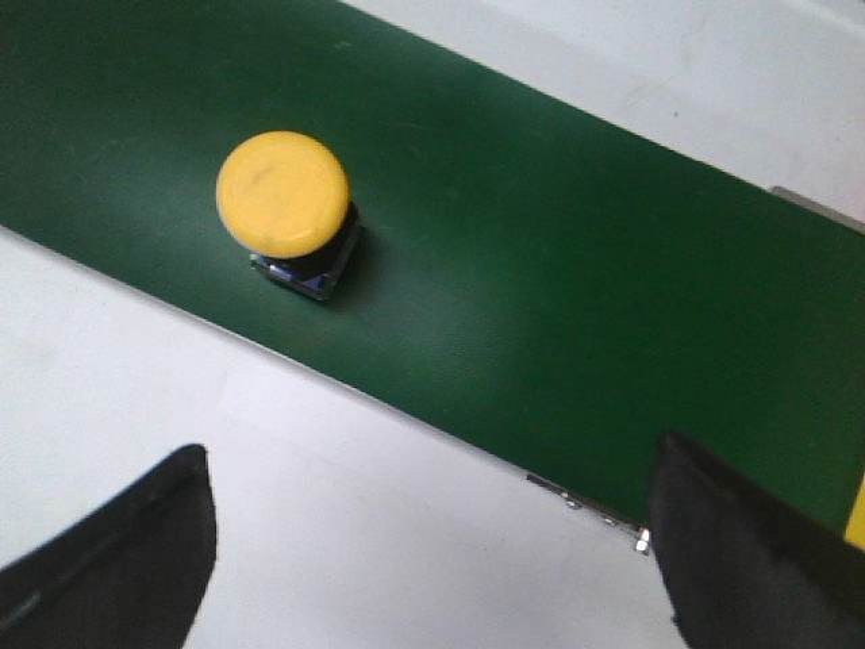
**Question:** After turning this image 90 degrees to the left, is the yellow strip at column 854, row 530 in the bottom or top half?
**Answer:** Top

**Question:** If the image is split into two equal columns numbered 0 and 1 from the right, which holds the yellow strip, column 0 or column 1?
**Answer:** Column 0

**Question:** In a left-to-right scan of the image, is the yellow button at column 280, row 183 met before or after the midpoint?
**Answer:** Before

